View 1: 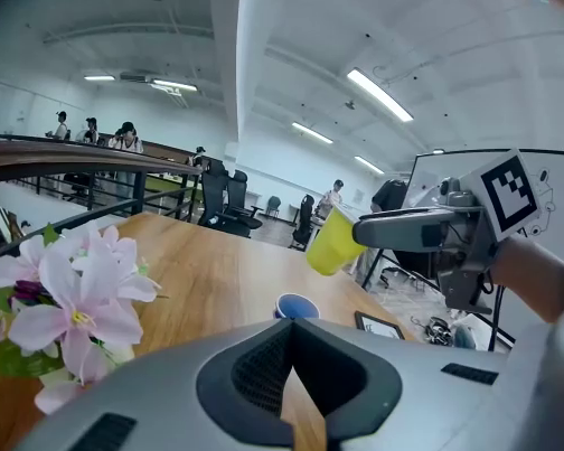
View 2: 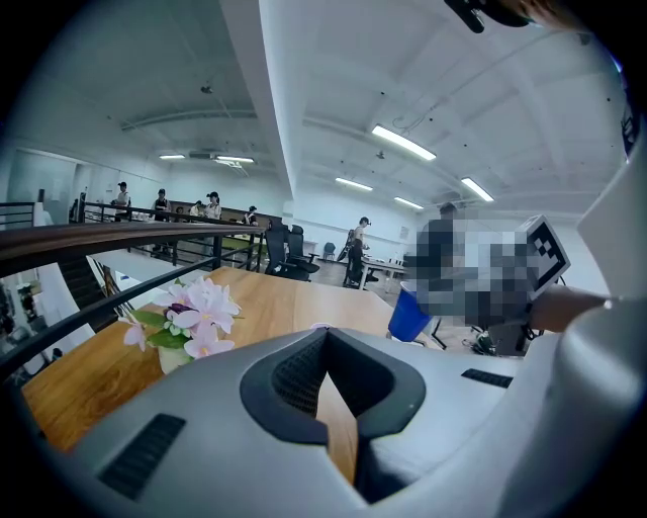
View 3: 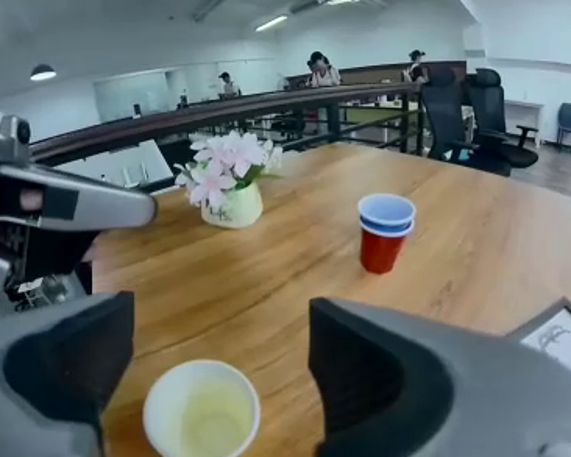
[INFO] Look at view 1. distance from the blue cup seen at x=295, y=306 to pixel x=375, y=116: 4.543 meters
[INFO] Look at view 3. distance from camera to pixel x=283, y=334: 0.274 meters
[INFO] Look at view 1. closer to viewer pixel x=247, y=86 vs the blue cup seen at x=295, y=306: the blue cup seen at x=295, y=306
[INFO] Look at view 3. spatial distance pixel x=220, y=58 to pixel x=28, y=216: 6.599 meters
